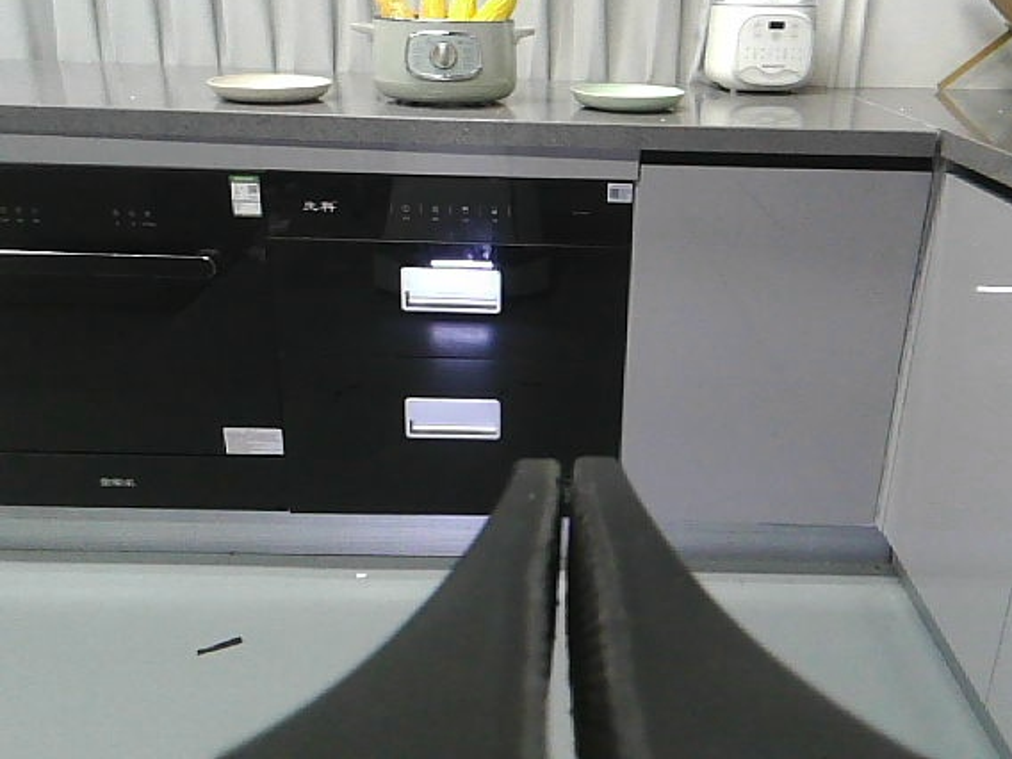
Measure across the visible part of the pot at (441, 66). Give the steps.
Physical span ≈ 12.5 cm
Edges: (441, 102), (442, 20)
Apparent span = √((442 − 441)² + (102 − 20)²) = 82 px
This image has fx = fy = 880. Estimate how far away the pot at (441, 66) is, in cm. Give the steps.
Distance = focal length × physical span ÷ apparent span = 880 × 12.5 ÷ 82 = 134.1 cm
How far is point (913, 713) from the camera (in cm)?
130.0
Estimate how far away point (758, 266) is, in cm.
142.7
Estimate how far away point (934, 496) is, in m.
1.35
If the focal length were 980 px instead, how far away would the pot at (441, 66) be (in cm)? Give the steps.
Distance = focal length × physical span ÷ apparent span = 980 × 12.5 ÷ 82 = 149.4 cm
